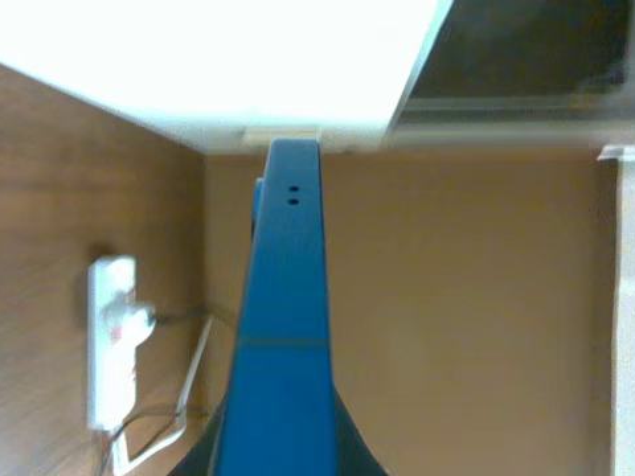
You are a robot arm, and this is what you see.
Q1. What is the distance between the camera and pixel 500,329 (m)?
A1. 0.837 m

Q2. Is pixel 274,433 nearer than 0.12 m to the camera or not? Yes or no?
A2. yes

Q3. How far apart, point to point, are pixel 373,357 and pixel 578,86 (m)?
A3. 0.626 m

Q4. How far does pixel 373,357 lie from the point of view of this shot (m)?
A4. 0.863 m

